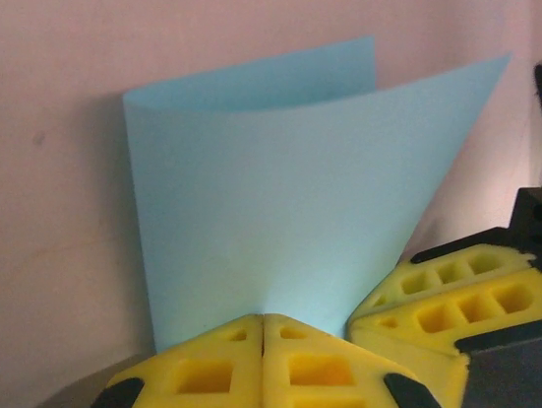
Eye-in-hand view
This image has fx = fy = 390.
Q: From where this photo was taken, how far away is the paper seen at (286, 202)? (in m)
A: 0.101 m
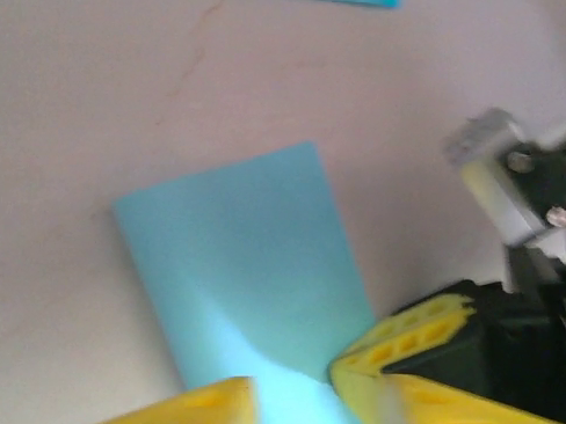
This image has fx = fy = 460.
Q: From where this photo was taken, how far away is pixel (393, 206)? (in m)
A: 0.215 m
